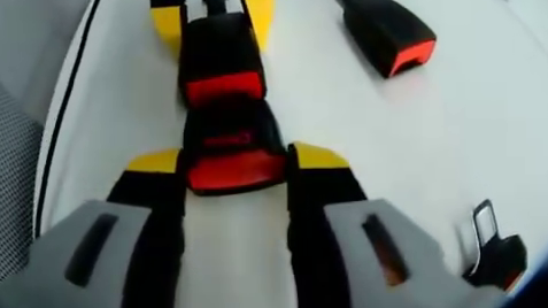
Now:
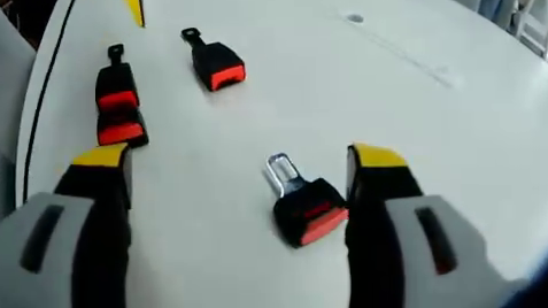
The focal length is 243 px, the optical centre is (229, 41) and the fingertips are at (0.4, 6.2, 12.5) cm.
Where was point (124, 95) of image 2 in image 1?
[239, 81]
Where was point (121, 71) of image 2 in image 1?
[230, 31]
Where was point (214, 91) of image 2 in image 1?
[390, 76]
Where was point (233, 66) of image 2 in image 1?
[423, 40]
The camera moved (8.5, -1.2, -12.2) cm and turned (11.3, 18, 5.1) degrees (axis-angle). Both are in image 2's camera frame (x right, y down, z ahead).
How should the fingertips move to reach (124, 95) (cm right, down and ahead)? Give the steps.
Match in image 1: (239, 81)
Lens distortion: too large to triangulate
Depth ~ 24.2 cm
Right of the camera ~ -11.3 cm
Down from the camera ~ 5.9 cm
From the fingertips = (right, down, depth) - fingertips = (-11.3, 5.9, 24.2) - (0.4, 6.2, 12.5) = (-11.7, -0.3, 11.7) cm
Between the fingers? no
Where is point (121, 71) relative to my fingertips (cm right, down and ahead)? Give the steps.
Match in image 1: (230, 31)
Lens distortion: too large to triangulate
Depth ~ 27.4 cm
Right of the camera ~ -13.1 cm
Down from the camera ~ 3.7 cm
From the fingertips = (right, down, depth) - fingertips = (-13.1, 3.7, 27.4) - (0.4, 6.2, 12.5) = (-13.5, -2.5, 14.9) cm
Between the fingers? no
